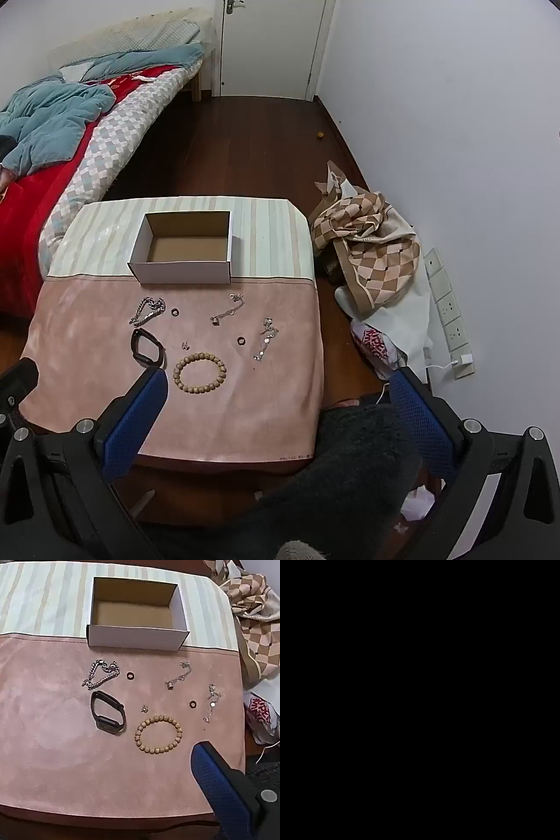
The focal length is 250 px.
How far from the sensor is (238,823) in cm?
7.8

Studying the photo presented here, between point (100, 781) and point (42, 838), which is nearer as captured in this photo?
point (100, 781)

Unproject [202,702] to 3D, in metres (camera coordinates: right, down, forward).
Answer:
(0.118, 0.007, 0.460)

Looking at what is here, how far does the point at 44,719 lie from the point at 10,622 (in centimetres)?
21.8

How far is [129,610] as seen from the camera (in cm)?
49.3

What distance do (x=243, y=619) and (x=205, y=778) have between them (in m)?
0.974

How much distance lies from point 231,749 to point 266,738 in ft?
1.828

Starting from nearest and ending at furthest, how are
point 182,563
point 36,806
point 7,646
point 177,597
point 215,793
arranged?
1. point 215,793
2. point 36,806
3. point 7,646
4. point 177,597
5. point 182,563

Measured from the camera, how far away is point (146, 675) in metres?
0.455

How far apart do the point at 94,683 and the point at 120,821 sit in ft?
0.798

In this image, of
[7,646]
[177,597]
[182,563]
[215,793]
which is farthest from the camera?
[182,563]

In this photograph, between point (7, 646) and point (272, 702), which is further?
point (272, 702)

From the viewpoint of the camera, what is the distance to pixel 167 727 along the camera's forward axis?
1.413 ft

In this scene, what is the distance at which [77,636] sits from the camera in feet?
1.485

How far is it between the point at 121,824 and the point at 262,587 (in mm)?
931

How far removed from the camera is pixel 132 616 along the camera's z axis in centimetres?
49.0

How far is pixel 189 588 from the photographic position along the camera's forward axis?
0.547m

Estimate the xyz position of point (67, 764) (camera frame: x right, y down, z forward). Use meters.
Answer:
(-0.112, 0.105, 0.377)

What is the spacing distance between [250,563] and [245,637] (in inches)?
23.86

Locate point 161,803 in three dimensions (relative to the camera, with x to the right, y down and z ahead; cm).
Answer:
(4.2, 17.0, 38.7)

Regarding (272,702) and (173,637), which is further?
(272,702)

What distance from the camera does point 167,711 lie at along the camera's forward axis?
0.440m

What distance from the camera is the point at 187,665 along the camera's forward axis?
1.566ft
